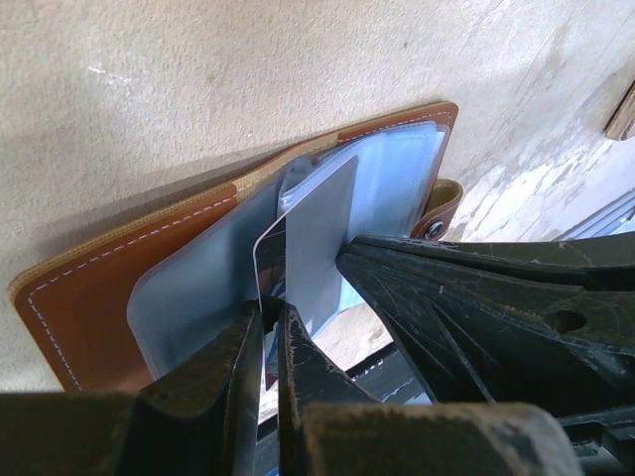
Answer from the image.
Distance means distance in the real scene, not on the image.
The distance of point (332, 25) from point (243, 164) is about 1.8 in.
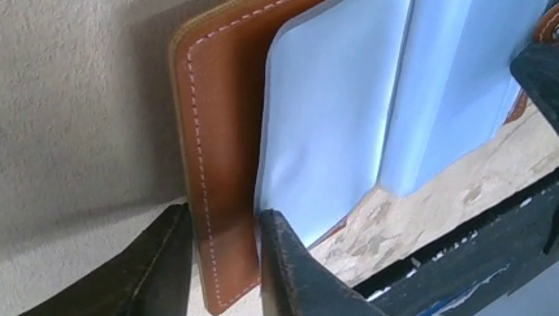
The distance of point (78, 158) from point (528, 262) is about 14.2 in.
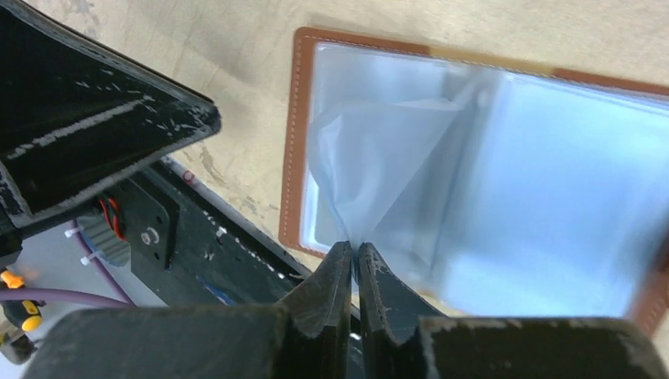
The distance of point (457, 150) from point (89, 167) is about 5.3 in.
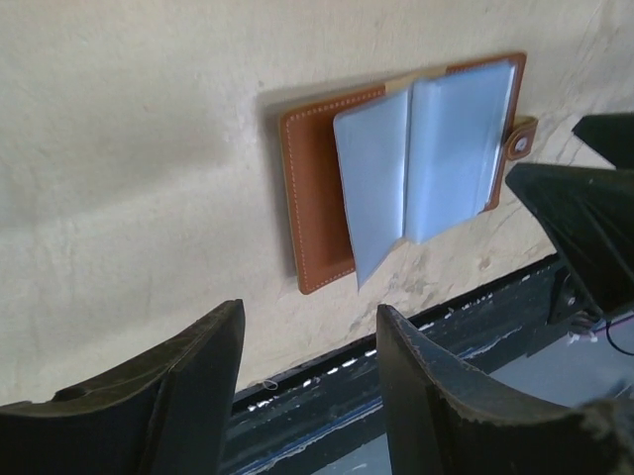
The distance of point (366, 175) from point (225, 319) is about 4.6 in.
